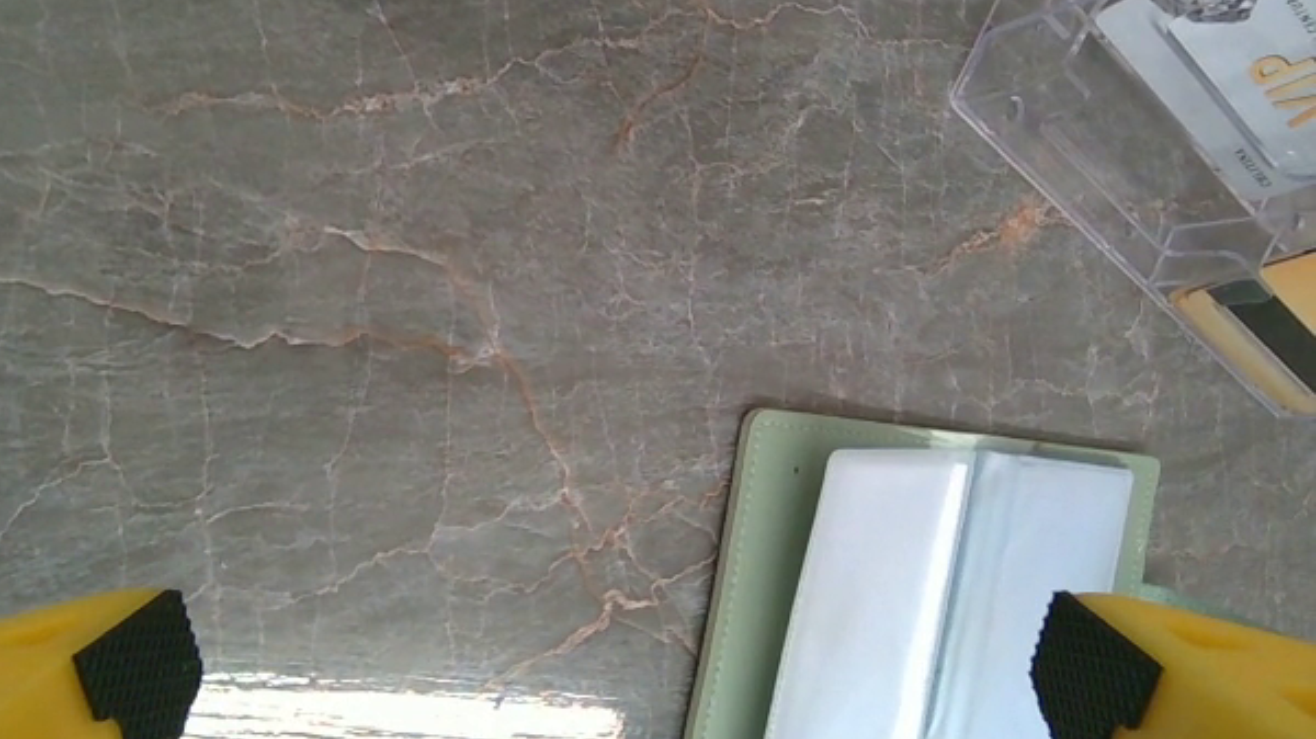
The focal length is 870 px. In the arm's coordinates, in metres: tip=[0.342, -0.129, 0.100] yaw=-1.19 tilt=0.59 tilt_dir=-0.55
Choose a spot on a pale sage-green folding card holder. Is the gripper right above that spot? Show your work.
Pale sage-green folding card holder: at (781, 455)
Where the gripper would land: (409, 445)
Error right in the image ≈ 0.088 m
Error up in the image ≈ -0.014 m
Image right, in the arm's axes = (cos(yaw), sin(yaw)) = (cos(-1.19), sin(-1.19)) = (0.372, -0.928)
Image up, in the arm's axes = (-sin(yaw), cos(yaw)) = (0.928, 0.372)
Move = error right × image right + error up × image up = 0.088 × (0.372, -0.928) + (-0.014) × (0.928, 0.372) = (0.020, -0.087) m
Target = tip + move = (0.342, -0.129) + (0.020, -0.087) = (0.362, -0.216) m
Length of the move = √(0.020² + (-0.087)²) = 0.089 m
Lined up (within 0.02 m)? 0.089 ≥ 0.02, so no
